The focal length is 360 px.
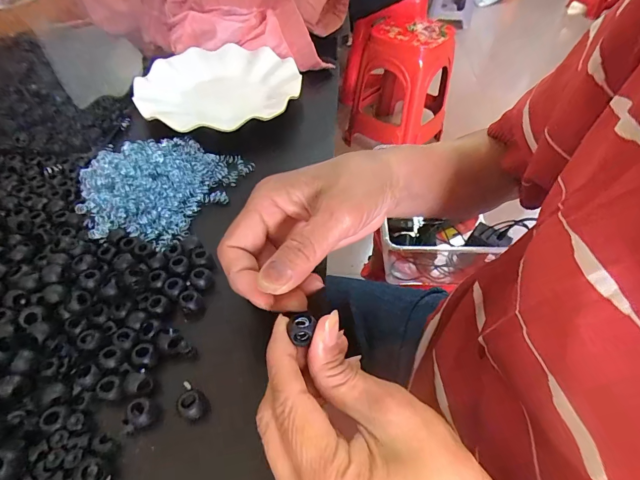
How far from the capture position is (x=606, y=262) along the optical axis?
172mm

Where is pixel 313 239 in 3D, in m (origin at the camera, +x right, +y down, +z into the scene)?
(-0.004, 0.000, 0.191)

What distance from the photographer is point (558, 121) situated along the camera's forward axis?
9.44 inches

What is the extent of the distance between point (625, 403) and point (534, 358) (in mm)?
46

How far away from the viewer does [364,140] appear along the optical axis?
1.488m

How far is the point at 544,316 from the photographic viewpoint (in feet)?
0.619

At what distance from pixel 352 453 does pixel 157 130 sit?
0.368 meters

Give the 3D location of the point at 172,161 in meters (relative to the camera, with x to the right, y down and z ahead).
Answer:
(-0.131, -0.070, 0.321)

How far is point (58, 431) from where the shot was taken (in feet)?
0.630

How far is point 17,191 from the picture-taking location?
1.030ft

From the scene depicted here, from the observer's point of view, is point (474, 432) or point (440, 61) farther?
point (440, 61)

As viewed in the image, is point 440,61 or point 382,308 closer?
point 382,308

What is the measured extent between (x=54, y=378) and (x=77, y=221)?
0.439ft

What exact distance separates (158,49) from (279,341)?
0.503 meters

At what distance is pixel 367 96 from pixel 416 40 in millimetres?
409

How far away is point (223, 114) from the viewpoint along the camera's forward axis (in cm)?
39.9

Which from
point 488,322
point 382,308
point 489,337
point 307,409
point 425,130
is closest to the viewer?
point 307,409

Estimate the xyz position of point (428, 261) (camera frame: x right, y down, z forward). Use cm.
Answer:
(22.3, 4.4, 73.8)

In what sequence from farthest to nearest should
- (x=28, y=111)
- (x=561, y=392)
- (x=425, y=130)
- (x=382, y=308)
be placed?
(x=425, y=130) → (x=382, y=308) → (x=28, y=111) → (x=561, y=392)

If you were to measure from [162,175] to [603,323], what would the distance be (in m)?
0.316

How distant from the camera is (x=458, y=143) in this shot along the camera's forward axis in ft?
1.040

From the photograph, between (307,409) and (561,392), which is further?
(561,392)

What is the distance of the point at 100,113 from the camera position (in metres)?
0.385
